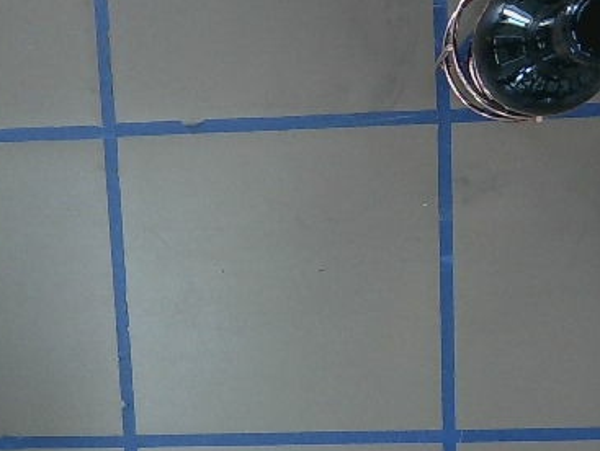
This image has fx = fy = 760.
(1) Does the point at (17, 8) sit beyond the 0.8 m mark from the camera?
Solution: no
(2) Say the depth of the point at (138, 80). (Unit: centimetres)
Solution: 55.8 cm
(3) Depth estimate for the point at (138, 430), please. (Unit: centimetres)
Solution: 59.4 cm
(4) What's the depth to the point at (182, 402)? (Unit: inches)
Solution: 23.1 in
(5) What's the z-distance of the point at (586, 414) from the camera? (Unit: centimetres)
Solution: 55.1 cm
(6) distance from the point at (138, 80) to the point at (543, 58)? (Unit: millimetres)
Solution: 311 mm
